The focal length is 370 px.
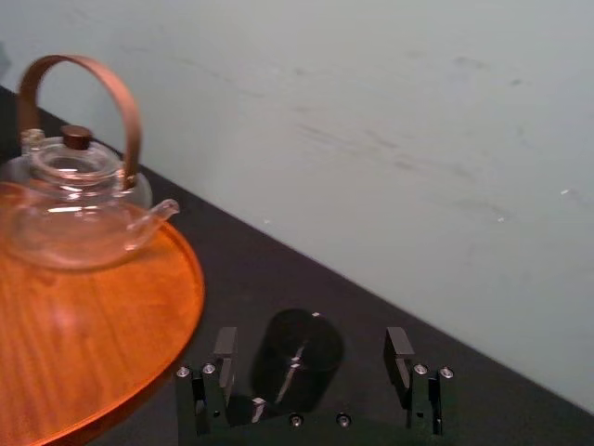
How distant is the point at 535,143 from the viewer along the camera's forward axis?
368 mm

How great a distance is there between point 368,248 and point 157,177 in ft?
1.157

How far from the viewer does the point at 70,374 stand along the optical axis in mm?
263

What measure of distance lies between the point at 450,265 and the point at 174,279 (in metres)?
0.321

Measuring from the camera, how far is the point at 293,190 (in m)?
0.505

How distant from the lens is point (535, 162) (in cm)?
37.3

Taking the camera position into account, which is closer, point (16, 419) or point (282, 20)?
point (16, 419)

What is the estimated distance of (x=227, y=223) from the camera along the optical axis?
1.722 ft

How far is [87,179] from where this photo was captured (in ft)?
1.084

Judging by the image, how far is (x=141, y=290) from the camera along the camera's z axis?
1.169ft

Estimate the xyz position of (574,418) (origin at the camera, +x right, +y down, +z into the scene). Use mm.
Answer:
(302, 208, 398)

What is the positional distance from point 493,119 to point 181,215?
39.9cm

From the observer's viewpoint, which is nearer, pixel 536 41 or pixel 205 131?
pixel 536 41

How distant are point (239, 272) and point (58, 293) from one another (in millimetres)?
183

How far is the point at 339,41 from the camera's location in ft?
1.378

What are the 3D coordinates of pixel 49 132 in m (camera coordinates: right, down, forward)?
(-0.417, -0.161, 0.604)

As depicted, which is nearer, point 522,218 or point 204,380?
point 204,380
